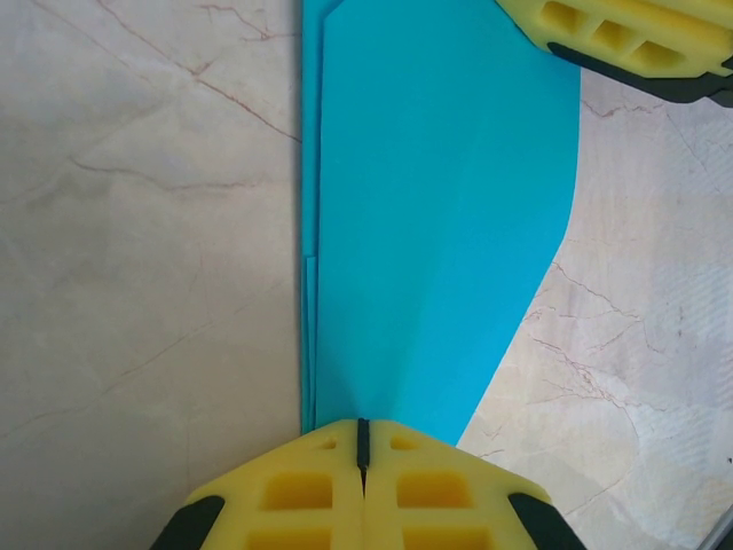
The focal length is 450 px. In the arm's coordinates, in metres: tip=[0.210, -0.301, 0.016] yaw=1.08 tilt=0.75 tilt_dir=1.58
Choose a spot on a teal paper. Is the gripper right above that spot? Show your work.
Teal paper: at (439, 177)
Spot straight below the gripper: (353, 440)
Gap right in the image: about 0.022 m
Gap up in the image: about 0.056 m
Image right, in the arm's axes = (cos(yaw), sin(yaw)) = (cos(1.08), sin(1.08)) = (0.471, 0.882)
Image up, in the arm's axes = (-sin(yaw), cos(yaw)) = (-0.882, 0.471)
Move = gap right * image right + gap up * image up = 0.022 * (0.471, 0.882) + 0.056 * (-0.882, 0.471) = (-0.039, 0.046) m
Target = tip + move = (0.210, -0.301) + (-0.039, 0.046) = (0.171, -0.255) m
Distance to move = sqrt((-0.039)^2 + 0.046^2) = 0.060 m
Lined up (within 0.02 m)? 0.060 >= 0.02, so no
